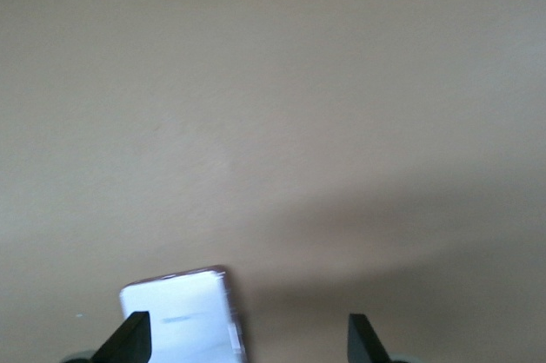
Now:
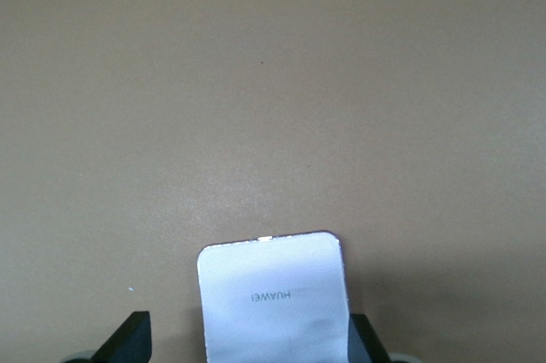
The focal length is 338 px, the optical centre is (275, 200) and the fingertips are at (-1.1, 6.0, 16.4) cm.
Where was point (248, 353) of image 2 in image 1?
[164, 358]
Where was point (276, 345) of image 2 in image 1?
[182, 352]
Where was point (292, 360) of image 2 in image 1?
[195, 362]
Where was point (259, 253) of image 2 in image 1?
[166, 288]
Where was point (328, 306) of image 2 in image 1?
[216, 325]
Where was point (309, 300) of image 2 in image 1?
[203, 321]
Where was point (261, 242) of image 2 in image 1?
[166, 281]
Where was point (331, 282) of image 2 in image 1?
[216, 308]
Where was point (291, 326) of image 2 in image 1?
[192, 339]
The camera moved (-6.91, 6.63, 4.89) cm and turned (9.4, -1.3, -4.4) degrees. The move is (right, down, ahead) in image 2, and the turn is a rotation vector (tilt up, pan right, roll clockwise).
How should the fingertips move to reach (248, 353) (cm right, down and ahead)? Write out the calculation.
Same point in image 1: (164, 358)
Lens distortion: small
With the camera's turn undone = (164, 358) rotated by (-9.4, 1.3, 4.4) degrees = (147, 420)
Disparity in x = 147 - 248 = -101 px
Pixels from centre = 147 - 275 = -128 px
Depth = (focal length × move right - pixels from centre × move ahead) / disparity = (338 × (-6.91) - (-128) × 4.89) / (-101) = (-2335.58 - (-625.92)) / (-101) = -1709.66 / (-101) = 16.9 cm
Right of the camera = (x - centre x) × depth / focal length = (248 - 275) × 16.9 / 338 = -1.3 cm
Down from the camera = (y - centre y) × depth / focal length = (353 - 200) × 16.9 / 338 = 7.6 cm
Offset = (right, down, depth) - fingertips = (-1.3, 7.6, 16.9) - (-1.1, 6.0, 16.4) = (-0.2, 1.6, 0.5) cm
Between the fingers? maybe
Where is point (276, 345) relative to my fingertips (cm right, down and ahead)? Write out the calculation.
Same point in image 1: (182, 352)
Lens distortion: small
With the camera's turn undone = (182, 352) rotated by (-9.4, 1.3, 4.4) degrees = (167, 415)
Disparity in x = 167 - 276 = -109 px
Pixels from centre = 167 - 275 = -108 px
Depth = (focal length × move right - pixels from centre × move ahead) / disparity = (338 × (-6.91) - (-108) × 4.89) / (-109) = (-2335.58 - (-528.12)) / (-109) = -1807.46 / (-109) = 16.6 cm
Right of the camera = (x - centre x) × depth / focal length = (276 - 275) × 16.6 / 338 = 0.0 cm
Down from the camera = (y - centre y) × depth / focal length = (345 - 200) × 16.6 / 338 = 7.1 cm
Offset = (right, down, depth) - fingertips = (0.0, 7.1, 16.6) - (-1.1, 6.0, 16.4) = (1.1, 1.1, 0.2) cm
Between the fingers? maybe
